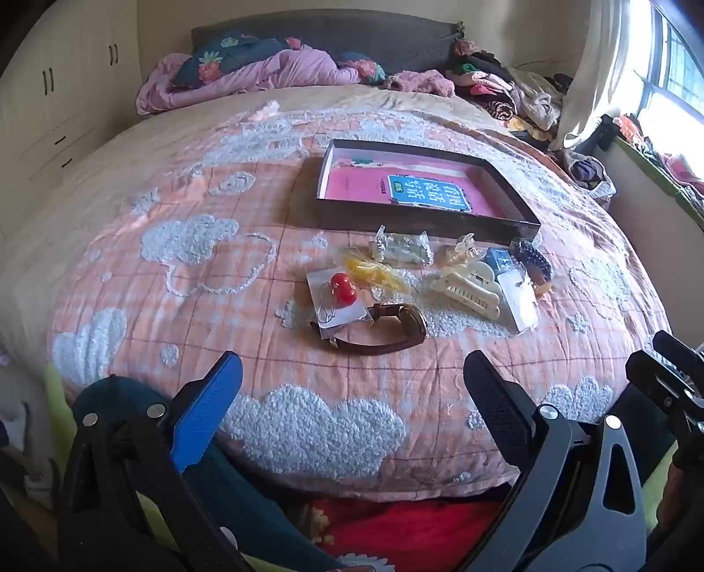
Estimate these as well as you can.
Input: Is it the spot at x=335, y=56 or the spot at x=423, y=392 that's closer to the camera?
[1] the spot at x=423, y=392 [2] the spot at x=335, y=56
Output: 1
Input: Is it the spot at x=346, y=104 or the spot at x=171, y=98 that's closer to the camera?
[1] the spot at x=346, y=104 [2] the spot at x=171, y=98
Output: 1
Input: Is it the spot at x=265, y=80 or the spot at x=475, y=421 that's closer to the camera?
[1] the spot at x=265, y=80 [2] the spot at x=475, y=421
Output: 2
